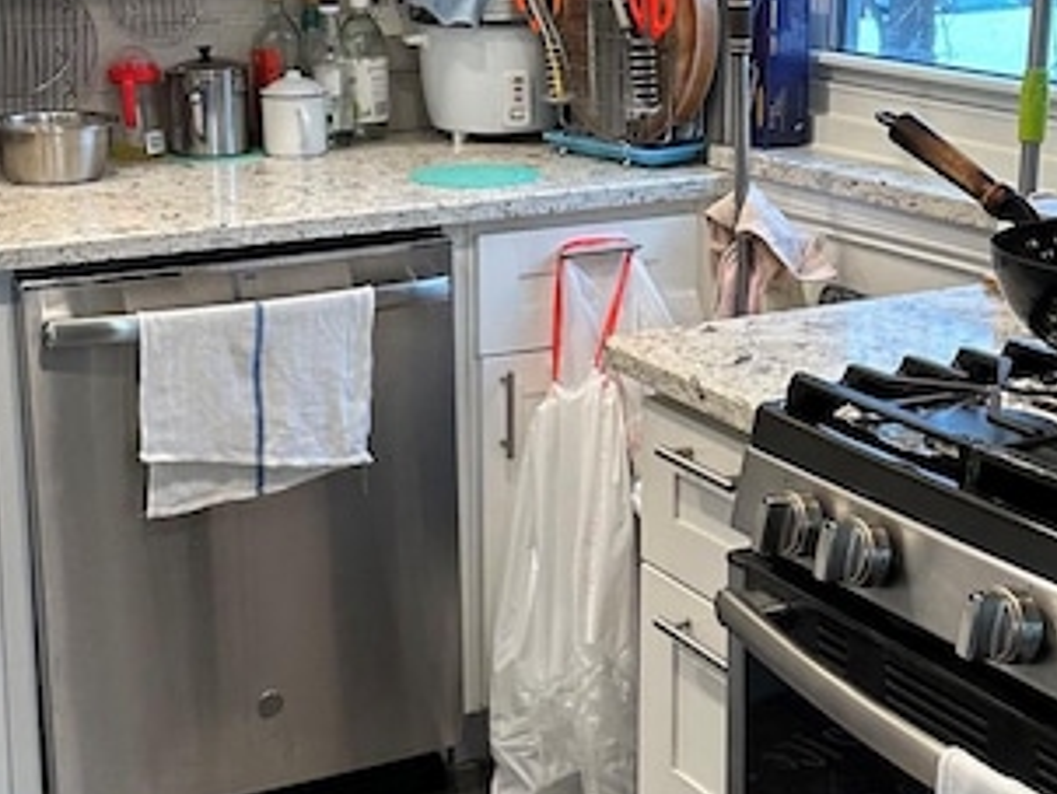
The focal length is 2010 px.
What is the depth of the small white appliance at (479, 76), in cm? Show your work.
Endpoints: (420, 82), (544, 82)
Real size ≈ 20.5 cm
Size in pixels = 544 − 420 = 124 px
Distance = focal length × real size ÷ size in pixels = 2010 × 20.5 ÷ 124 = 332.3 cm
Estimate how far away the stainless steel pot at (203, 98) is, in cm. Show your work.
Endpoints: (208, 48), (208, 160)
Real size ≈ 17.9 cm
Size in pixels = 160 − 48 = 112 px
Distance = focal length × real size ÷ size in pixels = 2010 × 17.9 ÷ 112 = 321.2 cm
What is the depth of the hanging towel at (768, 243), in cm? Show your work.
Endpoints: (751, 184), (751, 315)
Real size ≈ 19.1 cm
Size in pixels = 315 − 184 = 131 px
Distance = focal length × real size ÷ size in pixels = 2010 × 19.1 ÷ 131 = 293.1 cm
